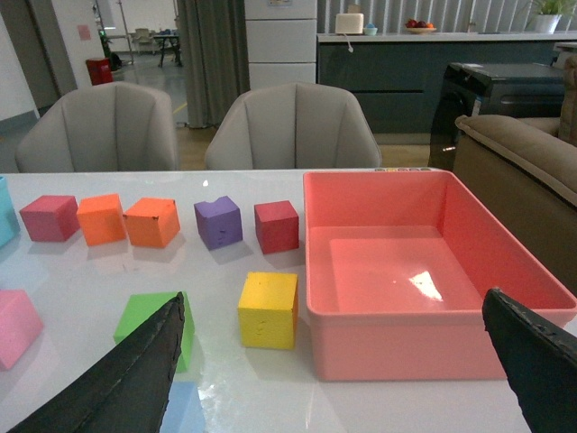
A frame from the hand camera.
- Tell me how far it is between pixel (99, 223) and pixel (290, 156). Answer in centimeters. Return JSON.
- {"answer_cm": 62.0}
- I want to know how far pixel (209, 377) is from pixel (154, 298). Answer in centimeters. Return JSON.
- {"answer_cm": 10.4}
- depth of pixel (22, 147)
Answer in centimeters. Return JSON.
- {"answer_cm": 101.9}
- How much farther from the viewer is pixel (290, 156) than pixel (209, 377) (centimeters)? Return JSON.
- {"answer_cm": 70.0}
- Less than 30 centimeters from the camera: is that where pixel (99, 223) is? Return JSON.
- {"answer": false}
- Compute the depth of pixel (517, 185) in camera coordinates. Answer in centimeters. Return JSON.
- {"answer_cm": 128.8}
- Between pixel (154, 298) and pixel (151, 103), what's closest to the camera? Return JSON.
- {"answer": "pixel (154, 298)"}
